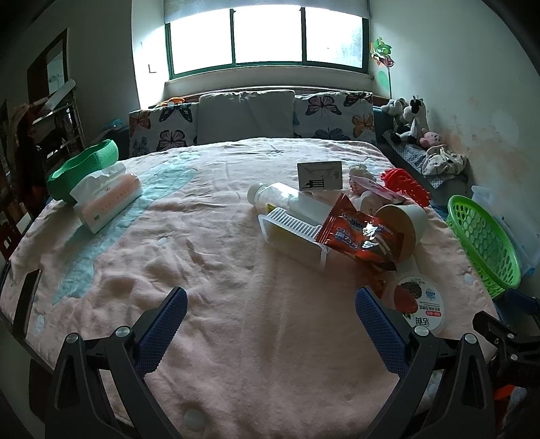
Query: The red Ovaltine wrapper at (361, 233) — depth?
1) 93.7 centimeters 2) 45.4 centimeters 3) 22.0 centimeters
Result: 3
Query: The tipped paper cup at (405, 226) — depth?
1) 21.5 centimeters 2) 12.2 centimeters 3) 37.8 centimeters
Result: 1
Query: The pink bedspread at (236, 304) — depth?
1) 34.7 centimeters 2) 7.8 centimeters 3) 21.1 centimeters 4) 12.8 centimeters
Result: 3
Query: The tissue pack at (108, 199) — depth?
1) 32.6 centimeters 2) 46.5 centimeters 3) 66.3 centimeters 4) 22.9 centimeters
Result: 1
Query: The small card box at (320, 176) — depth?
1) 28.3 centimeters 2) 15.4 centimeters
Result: 1
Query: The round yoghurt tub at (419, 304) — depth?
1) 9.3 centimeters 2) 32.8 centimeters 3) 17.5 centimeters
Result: 3
